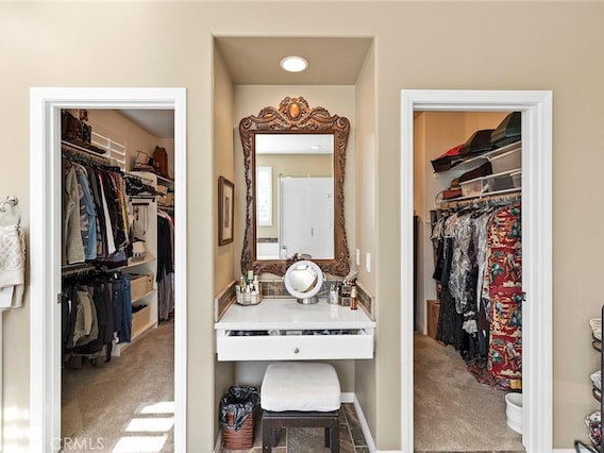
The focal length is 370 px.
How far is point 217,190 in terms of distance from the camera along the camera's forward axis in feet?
7.00

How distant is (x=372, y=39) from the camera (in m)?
2.01

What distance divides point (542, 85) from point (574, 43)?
0.29 m

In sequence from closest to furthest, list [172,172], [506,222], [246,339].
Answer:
[246,339] → [506,222] → [172,172]

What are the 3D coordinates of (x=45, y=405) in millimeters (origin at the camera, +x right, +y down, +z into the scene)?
(-1361, 950, 1994)

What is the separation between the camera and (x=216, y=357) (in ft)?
6.84

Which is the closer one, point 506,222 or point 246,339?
point 246,339

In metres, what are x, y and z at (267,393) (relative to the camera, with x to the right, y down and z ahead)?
(-0.18, 0.86, 1.90)

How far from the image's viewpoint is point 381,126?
199 cm

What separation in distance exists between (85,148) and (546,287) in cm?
337

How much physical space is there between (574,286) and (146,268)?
418 centimetres

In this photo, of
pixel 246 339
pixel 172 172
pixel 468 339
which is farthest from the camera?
pixel 172 172

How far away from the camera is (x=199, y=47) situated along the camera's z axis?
1.99 m

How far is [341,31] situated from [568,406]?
7.85 ft

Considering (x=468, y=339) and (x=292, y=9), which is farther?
(x=468, y=339)

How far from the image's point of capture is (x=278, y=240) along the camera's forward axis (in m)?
2.75

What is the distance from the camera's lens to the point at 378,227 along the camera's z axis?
199 cm

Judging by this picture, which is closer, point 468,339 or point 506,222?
point 506,222

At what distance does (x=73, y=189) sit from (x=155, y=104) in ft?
3.66

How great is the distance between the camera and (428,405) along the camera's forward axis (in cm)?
266

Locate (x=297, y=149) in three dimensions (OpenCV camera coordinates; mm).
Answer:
(-34, -565, 2712)

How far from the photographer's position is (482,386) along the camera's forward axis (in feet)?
9.76

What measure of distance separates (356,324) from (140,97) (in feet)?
5.49
